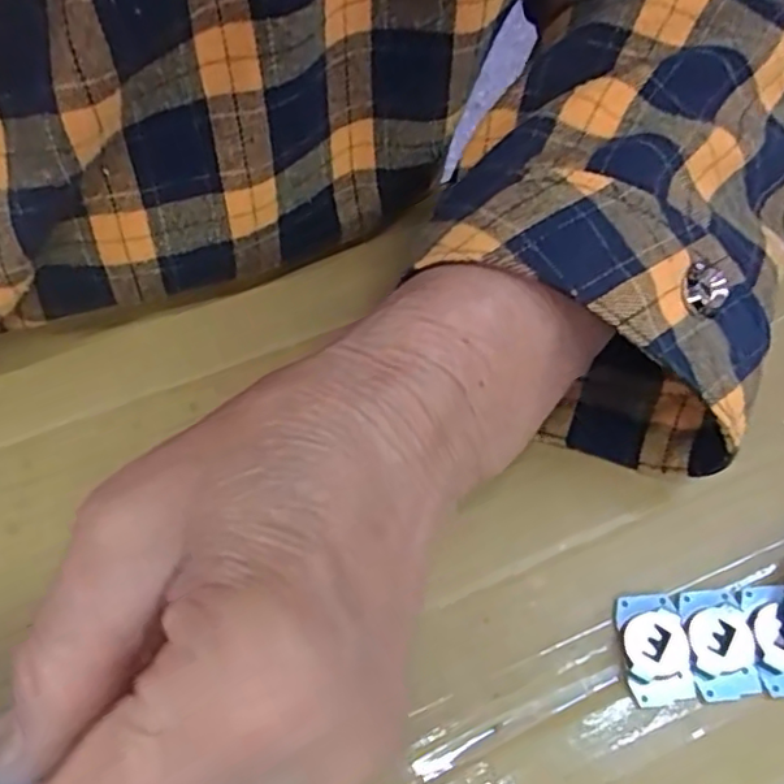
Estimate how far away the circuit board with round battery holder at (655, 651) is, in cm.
20.7
